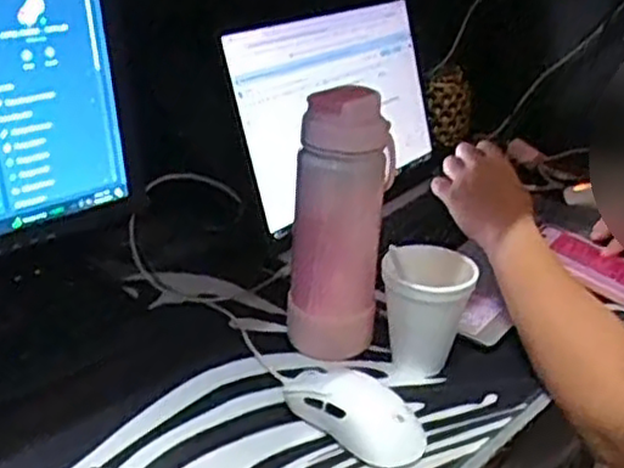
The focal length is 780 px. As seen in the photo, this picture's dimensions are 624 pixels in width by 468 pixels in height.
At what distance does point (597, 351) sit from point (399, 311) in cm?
16.7

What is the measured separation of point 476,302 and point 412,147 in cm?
36.4

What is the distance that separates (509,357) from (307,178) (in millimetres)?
250

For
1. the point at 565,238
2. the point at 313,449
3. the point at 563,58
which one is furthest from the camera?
the point at 563,58

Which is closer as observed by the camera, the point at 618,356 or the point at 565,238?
the point at 618,356

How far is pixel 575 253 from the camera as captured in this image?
0.883 m

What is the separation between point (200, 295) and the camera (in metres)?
0.751

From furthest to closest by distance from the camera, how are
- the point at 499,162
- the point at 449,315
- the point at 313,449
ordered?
the point at 499,162, the point at 449,315, the point at 313,449

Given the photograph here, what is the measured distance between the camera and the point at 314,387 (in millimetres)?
589

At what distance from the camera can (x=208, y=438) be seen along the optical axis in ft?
1.941

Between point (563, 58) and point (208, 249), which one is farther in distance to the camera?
point (563, 58)

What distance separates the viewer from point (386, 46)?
3.144 ft

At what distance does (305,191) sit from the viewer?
63.0cm

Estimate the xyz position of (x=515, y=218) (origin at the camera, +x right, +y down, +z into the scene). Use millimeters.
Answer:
(198, -15, 752)

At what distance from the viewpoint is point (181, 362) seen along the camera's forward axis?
66.1 centimetres

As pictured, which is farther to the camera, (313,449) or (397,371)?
(397,371)

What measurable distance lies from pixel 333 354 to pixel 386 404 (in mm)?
111

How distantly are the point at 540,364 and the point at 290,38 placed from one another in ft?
1.854

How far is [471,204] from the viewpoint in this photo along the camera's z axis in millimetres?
753

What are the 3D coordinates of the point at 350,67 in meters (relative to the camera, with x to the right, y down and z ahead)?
(0.051, -0.218, 1.010)

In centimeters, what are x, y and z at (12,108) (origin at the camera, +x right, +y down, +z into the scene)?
(-23.5, -9.9, 61.9)

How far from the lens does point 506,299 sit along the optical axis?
2.399ft

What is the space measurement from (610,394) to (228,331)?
1.077 ft
